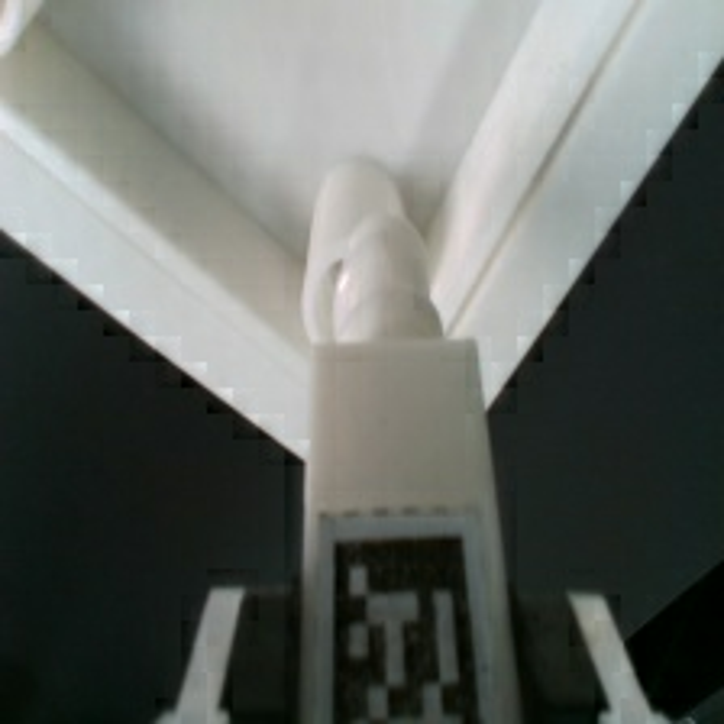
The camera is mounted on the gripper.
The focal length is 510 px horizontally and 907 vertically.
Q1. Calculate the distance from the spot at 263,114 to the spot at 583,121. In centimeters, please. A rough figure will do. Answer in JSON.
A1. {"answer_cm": 9}

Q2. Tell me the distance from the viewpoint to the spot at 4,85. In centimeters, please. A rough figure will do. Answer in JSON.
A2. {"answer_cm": 14}

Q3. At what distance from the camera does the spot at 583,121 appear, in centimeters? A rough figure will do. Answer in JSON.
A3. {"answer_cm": 13}

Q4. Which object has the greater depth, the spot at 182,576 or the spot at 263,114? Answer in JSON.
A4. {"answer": "spot at 182,576"}

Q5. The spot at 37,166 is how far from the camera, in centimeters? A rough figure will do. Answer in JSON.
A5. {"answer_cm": 15}

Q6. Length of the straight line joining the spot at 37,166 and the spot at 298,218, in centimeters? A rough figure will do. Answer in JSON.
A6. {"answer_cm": 8}

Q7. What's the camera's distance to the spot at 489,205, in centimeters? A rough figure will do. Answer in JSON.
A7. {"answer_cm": 14}

